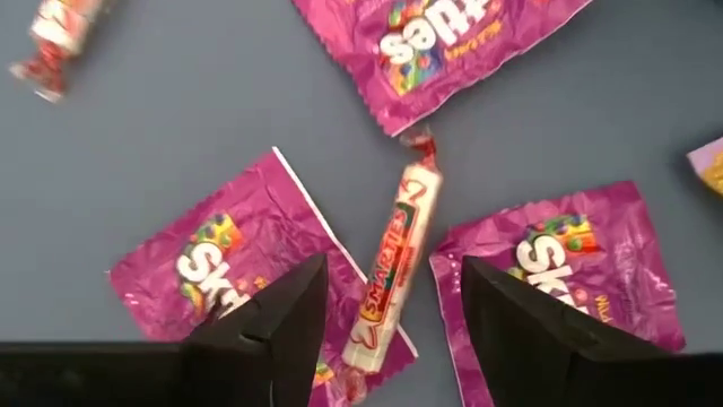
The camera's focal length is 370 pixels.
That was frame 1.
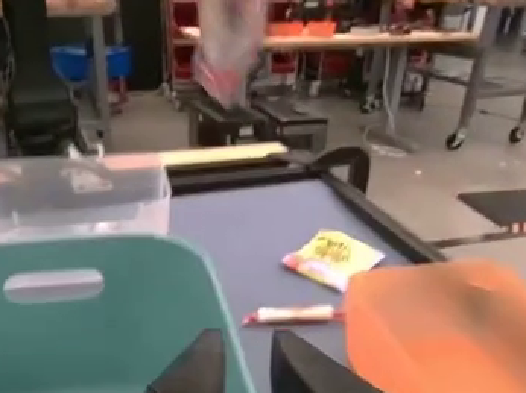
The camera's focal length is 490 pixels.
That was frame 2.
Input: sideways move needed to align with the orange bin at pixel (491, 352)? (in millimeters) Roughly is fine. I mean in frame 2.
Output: Maybe 207 mm right.
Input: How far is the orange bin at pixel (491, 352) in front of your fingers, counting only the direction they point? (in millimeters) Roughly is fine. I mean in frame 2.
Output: Close to 230 mm.
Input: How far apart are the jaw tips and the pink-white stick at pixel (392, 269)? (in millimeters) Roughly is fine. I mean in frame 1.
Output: The fingertips are 2 mm from the pink-white stick at pixel (392, 269).
